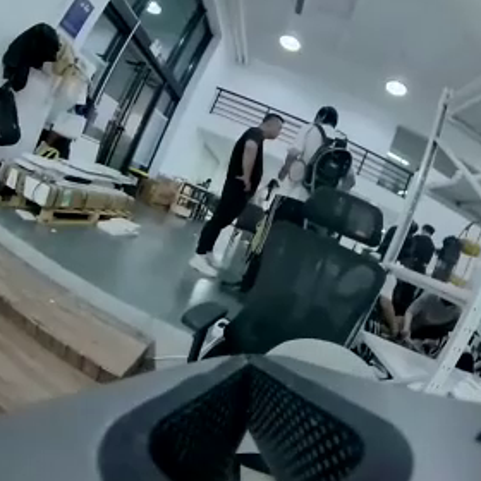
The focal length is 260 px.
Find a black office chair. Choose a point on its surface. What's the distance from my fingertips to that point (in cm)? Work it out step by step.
Where the fingertips would meet: at (263, 351), depth: about 11.0 cm
Black office chair: at (296, 282), depth: about 100.1 cm
Forward = object depth - fingertip depth = 100.1 - 11.0 = 89.1 cm
Right of the fingertips: about 19.3 cm
Down from the fingertips: about 14.5 cm
Total distance = sqrt(forward^2 + right^2 + down^2) = sqrt(89.1^2 + 19.3^2 + 14.5^2) = 92.3 cm
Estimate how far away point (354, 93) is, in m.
6.051
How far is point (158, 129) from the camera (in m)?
5.429
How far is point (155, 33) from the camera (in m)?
3.756
